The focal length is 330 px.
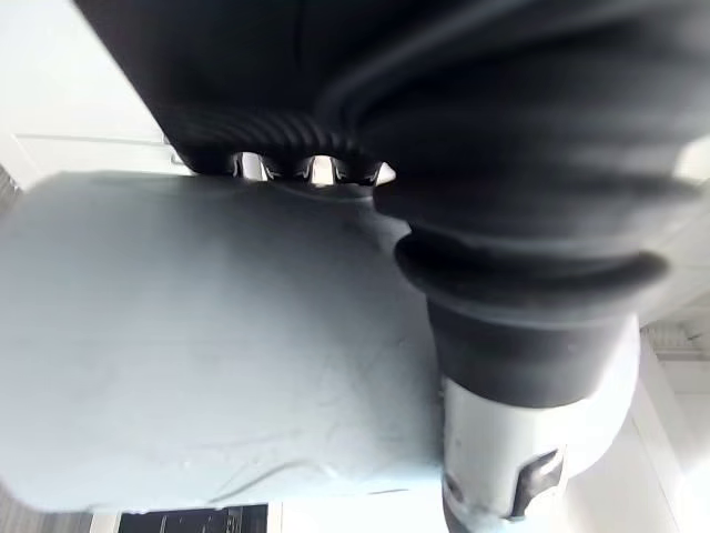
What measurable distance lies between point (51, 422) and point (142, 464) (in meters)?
0.02

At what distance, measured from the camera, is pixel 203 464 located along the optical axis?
0.233ft

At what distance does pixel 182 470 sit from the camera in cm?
7.1

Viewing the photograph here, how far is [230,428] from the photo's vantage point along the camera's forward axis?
0.07 m

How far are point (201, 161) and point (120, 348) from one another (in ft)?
0.17

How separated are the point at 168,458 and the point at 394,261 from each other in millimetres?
64

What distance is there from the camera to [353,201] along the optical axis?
3.45 inches

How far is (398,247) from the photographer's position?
0.232 ft

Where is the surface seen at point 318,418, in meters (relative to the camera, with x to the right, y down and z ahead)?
(-0.010, 0.032, 0.075)

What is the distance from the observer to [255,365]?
0.07 metres

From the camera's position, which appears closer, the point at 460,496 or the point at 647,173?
the point at 647,173

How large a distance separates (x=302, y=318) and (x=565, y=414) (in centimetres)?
5.7

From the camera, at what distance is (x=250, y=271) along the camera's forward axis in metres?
0.08

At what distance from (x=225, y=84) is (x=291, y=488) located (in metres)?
0.09

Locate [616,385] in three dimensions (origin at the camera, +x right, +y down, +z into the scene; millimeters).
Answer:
(68, 30, 91)

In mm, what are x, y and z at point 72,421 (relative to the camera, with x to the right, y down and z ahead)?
(-60, 30, 68)

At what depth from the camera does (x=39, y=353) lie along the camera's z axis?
7.0 cm

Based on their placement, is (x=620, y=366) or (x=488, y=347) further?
(x=620, y=366)

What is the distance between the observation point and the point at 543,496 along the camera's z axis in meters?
0.07

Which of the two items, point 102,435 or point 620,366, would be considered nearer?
point 102,435

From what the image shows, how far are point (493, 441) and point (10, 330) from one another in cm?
10.4
